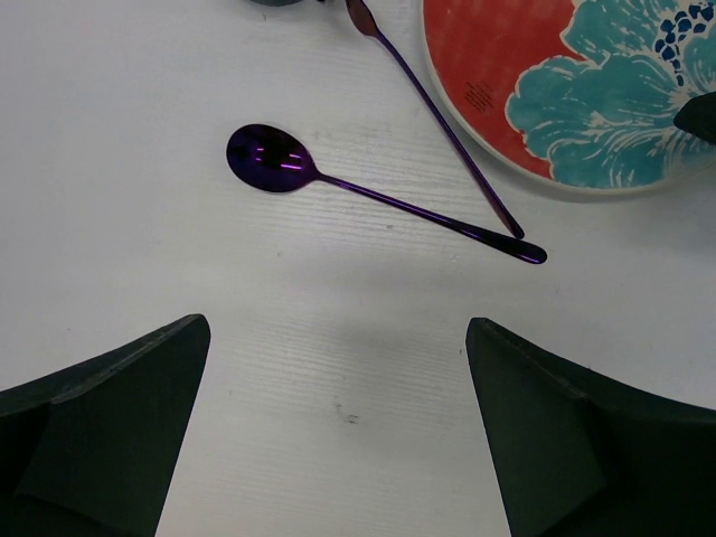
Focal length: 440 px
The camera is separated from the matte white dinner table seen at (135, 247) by 29.5 cm.
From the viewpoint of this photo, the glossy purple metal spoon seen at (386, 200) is 27.8 cm away.
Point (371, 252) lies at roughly 28.2 cm from the camera.
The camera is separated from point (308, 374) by 29.1 cm.
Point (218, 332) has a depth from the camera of 29.4 cm.
